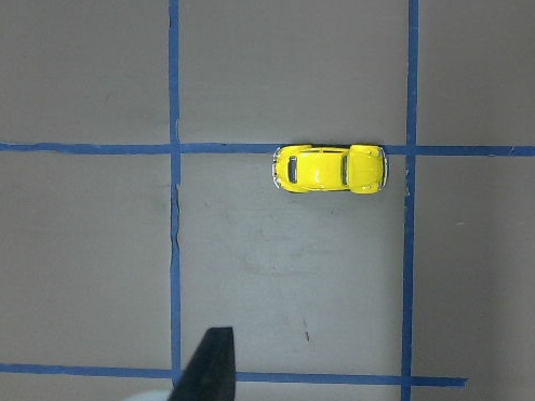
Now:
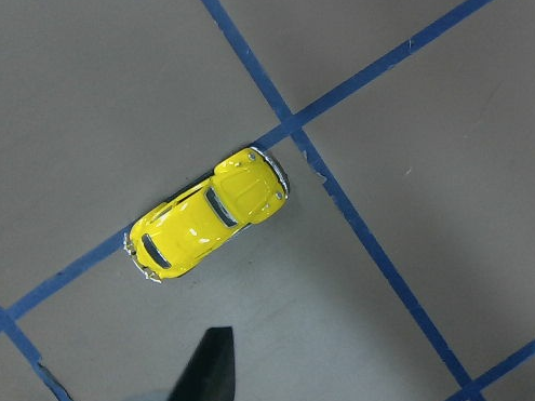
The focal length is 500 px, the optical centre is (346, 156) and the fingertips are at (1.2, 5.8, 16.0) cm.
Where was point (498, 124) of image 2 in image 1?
[532, 232]
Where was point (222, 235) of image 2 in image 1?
[333, 186]
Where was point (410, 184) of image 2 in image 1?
[456, 231]
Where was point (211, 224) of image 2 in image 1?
[334, 175]
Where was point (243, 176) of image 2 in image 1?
[366, 161]
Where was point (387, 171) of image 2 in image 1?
[446, 214]
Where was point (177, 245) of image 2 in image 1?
[305, 174]
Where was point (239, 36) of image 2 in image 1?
[415, 80]
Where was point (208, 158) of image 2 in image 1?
[351, 137]
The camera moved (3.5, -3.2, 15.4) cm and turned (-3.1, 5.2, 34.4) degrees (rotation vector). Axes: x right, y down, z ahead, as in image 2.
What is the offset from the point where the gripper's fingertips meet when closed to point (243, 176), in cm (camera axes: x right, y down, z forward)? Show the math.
In image 1: (366, 161)
Lens distortion: small
With the camera's turn undone = (366, 161) rotated by (3.1, -5.2, -34.4) degrees = (315, 137)
Disparity in x = 315 − 243 = 72 px
Pixels from centre = 315 − 346 = -31 px
Depth = (focal length × move right − pixels from centre × move ahead) / disparity = (500 × 3.5 − (-31) × 15.4) / 72 = (1750 − (-477.4)) / 72 = 2227.4 / 72 = 30.9 cm
Right of the camera = (x − centre x) × depth / focal length = (243 − 346) × 30.9 / 500 = -6.4 cm
Down from the camera = (y − centre y) × depth / focal length = (176 − 156) × 30.9 / 500 = 1.2 cm
Offset = (right, down, depth) − fingertips = (-6.4, 1.2, 30.9) − (1.2, 5.8, 16.0) = (-7.6, -4.6, 14.9) cm
Between the fingers? no
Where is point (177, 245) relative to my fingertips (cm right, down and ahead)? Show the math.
In image 1: (305, 174)
Lens distortion: small
With the camera's turn undone = (305, 174) rotated by (3.1, -5.2, -34.4) degrees = (271, 182)
Disparity in x = 271 − 177 = 94 px
Pixels from centre = 271 − 346 = -75 px
Depth = (focal length × move right − pixels from centre × move ahead) / disparity = (500 × 3.5 − (-75) × 15.4) / 94 = (1750 − (-1155)) / 94 = 2905 / 94 = 30.9 cm
Right of the camera = (x − centre x) × depth / focal length = (177 − 346) × 30.9 / 500 = -10.4 cm
Down from the camera = (y − centre y) × depth / focal length = (245 − 156) × 30.9 / 500 = 5.5 cm
Offset = (right, down, depth) − fingertips = (-10.4, 5.5, 30.9) − (1.2, 5.8, 16.0) = (-11.6, -0.3, 14.9) cm
Between the fingers? no
